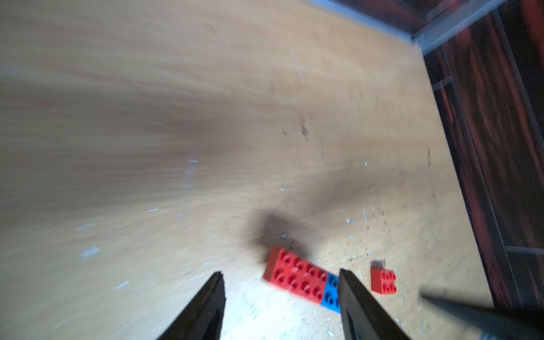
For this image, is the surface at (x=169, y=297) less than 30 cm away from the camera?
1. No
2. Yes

2

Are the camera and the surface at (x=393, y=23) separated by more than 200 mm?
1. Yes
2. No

1

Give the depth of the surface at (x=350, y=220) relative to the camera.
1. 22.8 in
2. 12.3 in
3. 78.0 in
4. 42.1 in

2

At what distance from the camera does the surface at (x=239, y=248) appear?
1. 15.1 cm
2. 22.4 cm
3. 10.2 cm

2

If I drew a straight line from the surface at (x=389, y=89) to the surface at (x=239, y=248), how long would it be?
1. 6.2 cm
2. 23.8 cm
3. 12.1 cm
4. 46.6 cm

4

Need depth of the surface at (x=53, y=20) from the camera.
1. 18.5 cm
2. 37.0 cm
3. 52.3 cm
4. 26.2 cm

1

